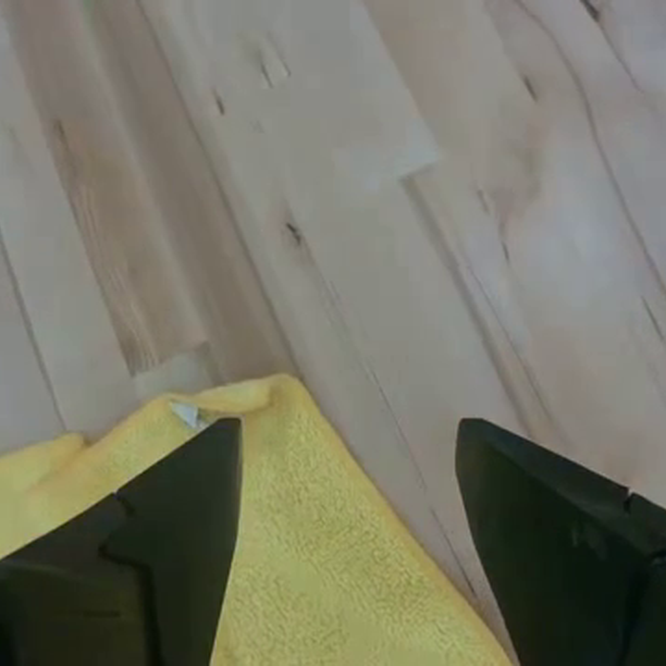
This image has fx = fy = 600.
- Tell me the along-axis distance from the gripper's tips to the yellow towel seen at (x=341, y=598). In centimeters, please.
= 10.3
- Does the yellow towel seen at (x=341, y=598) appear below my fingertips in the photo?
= yes
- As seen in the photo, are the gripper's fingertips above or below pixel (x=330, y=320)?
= below
